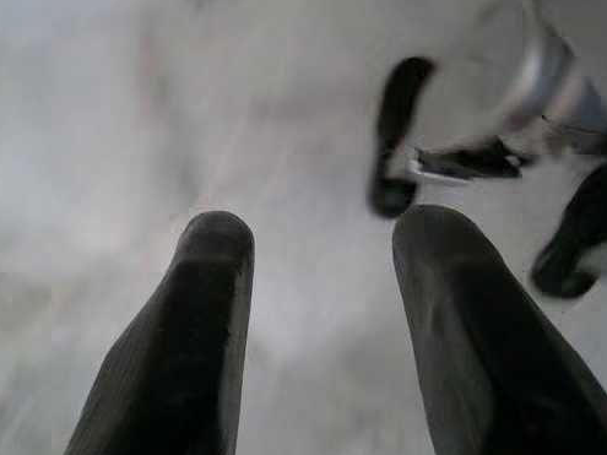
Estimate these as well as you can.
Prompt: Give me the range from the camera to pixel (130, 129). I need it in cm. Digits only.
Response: 59.8

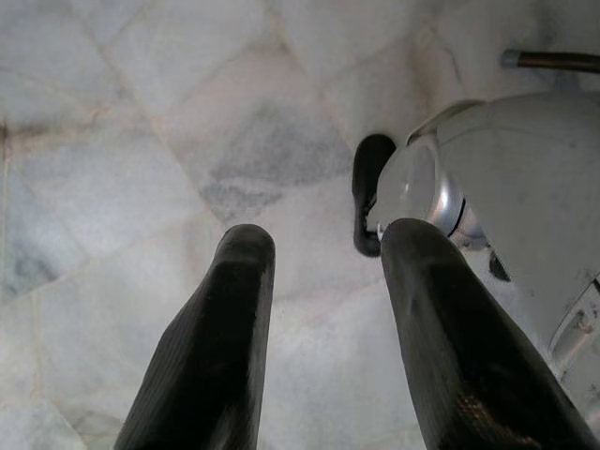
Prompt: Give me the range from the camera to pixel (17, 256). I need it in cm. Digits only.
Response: 63.9

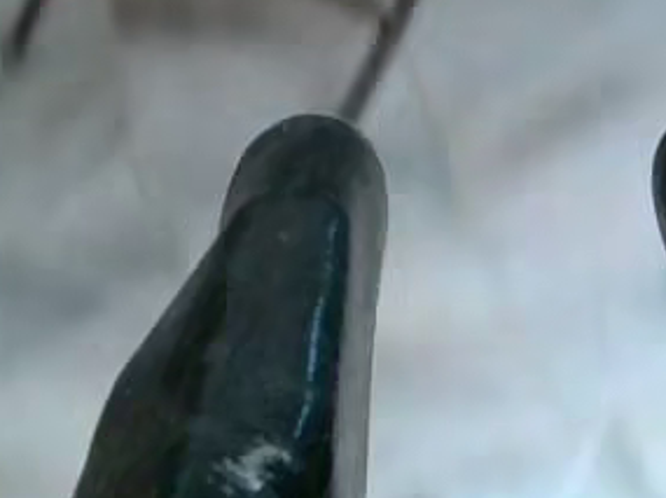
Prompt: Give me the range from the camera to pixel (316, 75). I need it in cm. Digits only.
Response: 101.9

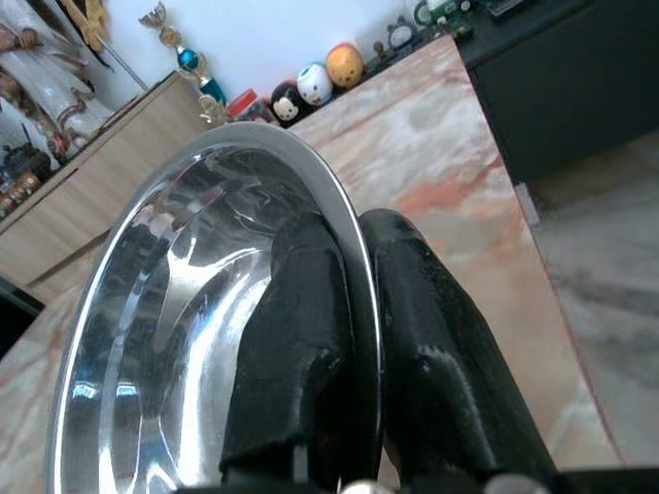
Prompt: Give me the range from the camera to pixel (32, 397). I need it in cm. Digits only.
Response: 50.6

